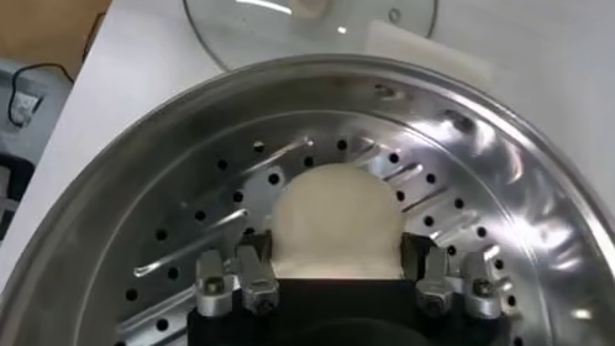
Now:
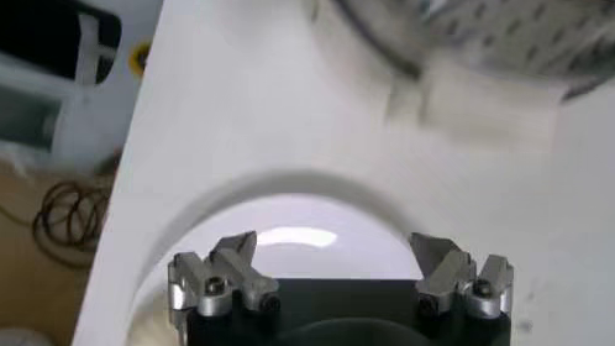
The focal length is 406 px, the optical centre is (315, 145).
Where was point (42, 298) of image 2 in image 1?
out of view
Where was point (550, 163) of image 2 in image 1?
out of view
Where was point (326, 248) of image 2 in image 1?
out of view
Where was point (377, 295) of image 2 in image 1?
on the gripper
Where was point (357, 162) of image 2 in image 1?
out of view
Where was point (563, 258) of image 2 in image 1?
out of view
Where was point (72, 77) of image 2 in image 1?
out of view
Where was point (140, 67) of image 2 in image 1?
hidden
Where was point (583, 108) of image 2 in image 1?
out of view
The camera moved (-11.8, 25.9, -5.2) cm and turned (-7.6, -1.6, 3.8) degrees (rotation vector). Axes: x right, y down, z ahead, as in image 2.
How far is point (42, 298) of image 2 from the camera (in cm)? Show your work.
Same point in image 1: out of view, so can't triangulate
Depth by eye ≈ 104.6 cm
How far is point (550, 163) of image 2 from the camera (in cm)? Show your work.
Same point in image 1: out of view, so can't triangulate
Depth by eye ≈ 44.3 cm
